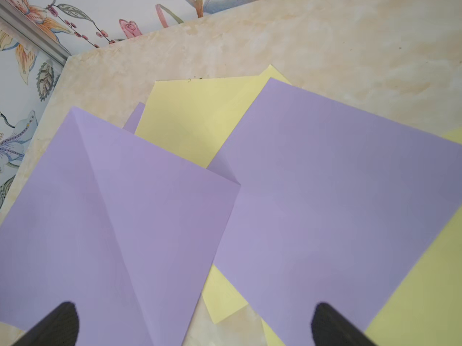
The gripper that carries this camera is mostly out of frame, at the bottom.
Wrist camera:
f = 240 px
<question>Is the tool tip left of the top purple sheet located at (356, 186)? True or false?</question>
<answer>true</answer>
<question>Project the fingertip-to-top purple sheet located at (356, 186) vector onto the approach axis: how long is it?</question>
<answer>The top purple sheet located at (356, 186) is 5.0 inches ahead.</answer>
